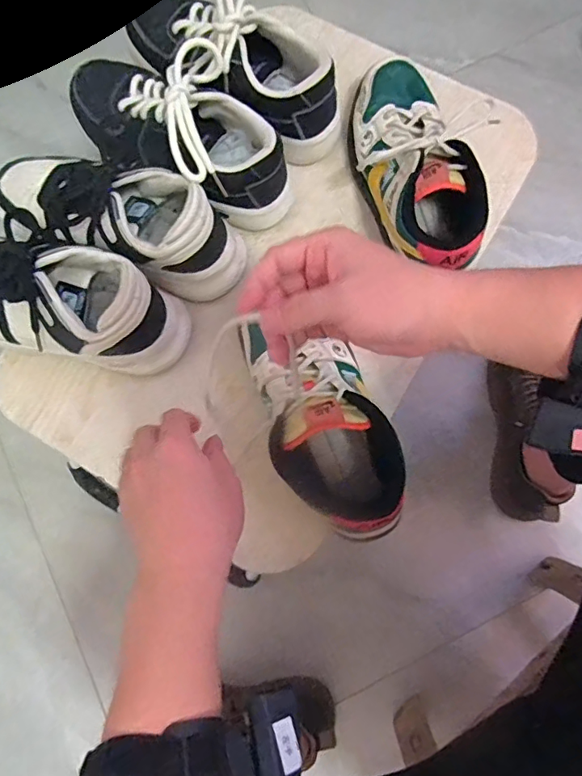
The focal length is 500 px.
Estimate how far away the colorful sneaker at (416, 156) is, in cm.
52.1
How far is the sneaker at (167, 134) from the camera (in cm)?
52.9
